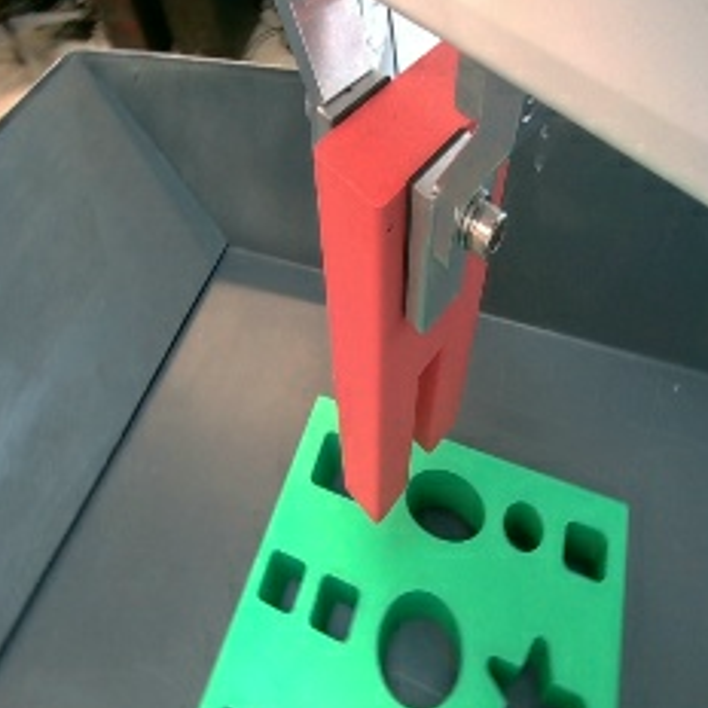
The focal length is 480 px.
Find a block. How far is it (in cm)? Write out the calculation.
Position in the image: (502, 599)
Endpoints: (250, 573), (616, 700)
Apparent size = sqrt((616 - 250)^2 + (700 - 573)^2) = 387 px
Real size: about 23.1 cm
Distance = focal length * real size / apparent size = 480 * 23.1 / 387 = 28.7 cm
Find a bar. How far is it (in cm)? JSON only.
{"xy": [376, 309], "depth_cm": 13.5}
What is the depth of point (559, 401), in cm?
41.4
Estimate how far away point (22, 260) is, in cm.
41.7
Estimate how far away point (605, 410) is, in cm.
40.5
